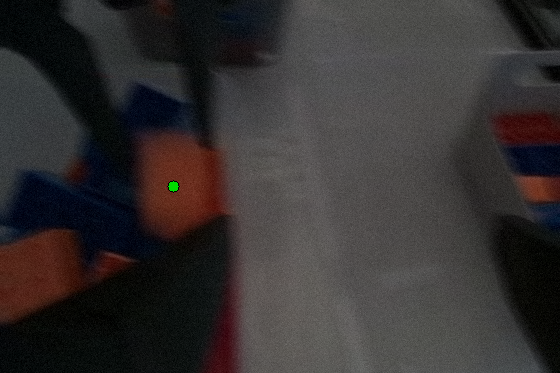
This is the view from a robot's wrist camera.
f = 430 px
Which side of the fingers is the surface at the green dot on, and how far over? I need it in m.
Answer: Left by 0.071 meters
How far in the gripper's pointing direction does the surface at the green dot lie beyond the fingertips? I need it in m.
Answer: Around 0.064 meters
